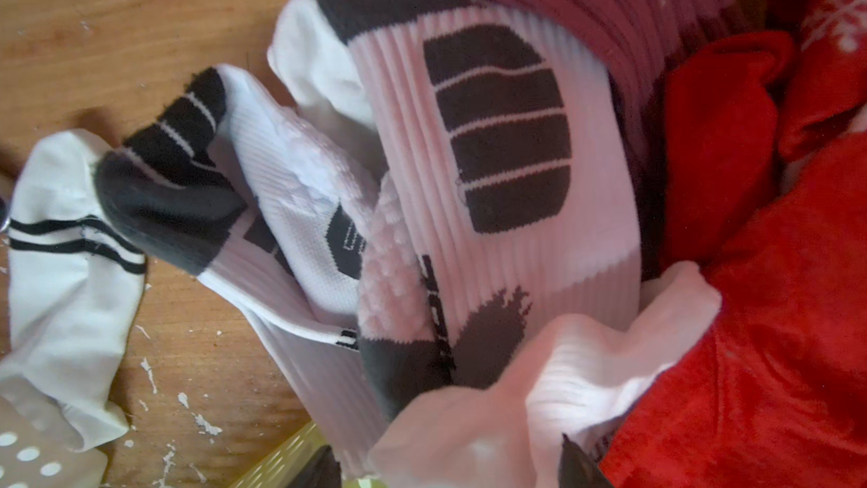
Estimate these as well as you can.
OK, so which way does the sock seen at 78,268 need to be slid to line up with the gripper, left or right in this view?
right
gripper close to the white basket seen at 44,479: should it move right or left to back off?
right
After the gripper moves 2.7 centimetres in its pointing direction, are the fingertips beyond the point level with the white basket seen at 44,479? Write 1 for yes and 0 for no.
0
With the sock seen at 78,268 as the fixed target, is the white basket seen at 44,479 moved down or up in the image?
up
